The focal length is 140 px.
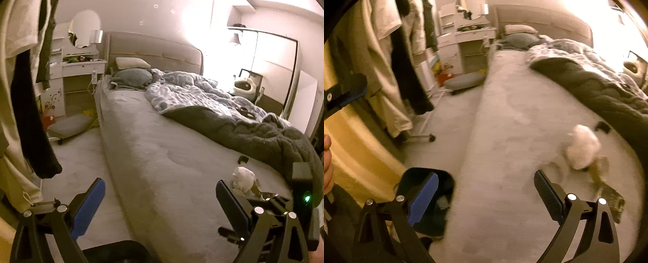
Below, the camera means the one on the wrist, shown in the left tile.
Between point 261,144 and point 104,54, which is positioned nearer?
point 261,144

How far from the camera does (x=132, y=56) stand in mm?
1488

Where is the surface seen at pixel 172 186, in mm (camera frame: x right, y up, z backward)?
(26, -136, -330)

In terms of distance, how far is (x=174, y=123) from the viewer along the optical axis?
634 mm

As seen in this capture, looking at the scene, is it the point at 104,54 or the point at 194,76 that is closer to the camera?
the point at 104,54

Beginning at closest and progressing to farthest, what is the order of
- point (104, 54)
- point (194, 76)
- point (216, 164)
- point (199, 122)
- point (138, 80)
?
point (216, 164)
point (199, 122)
point (138, 80)
point (104, 54)
point (194, 76)

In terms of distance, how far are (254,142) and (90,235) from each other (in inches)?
33.05

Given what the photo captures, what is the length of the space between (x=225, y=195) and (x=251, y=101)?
2167 millimetres

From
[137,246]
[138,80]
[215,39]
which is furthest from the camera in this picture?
[215,39]

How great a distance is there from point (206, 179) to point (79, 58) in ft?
5.45

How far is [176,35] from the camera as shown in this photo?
177.1 cm

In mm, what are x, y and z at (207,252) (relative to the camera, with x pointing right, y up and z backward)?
(90, -229, -179)

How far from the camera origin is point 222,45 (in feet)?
7.29

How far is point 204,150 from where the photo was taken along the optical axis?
1.560 ft

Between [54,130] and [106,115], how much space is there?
0.57m

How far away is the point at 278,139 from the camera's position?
0.43 meters

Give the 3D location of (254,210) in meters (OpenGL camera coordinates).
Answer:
(0.058, -0.048, -0.063)

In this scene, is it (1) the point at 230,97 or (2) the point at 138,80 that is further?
(1) the point at 230,97

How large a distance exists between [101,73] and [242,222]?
63.60 inches

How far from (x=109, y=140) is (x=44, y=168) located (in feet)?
1.41

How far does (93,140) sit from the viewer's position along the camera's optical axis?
1.13 m

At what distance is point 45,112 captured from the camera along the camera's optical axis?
3.728ft

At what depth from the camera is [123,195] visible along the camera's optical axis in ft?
1.73
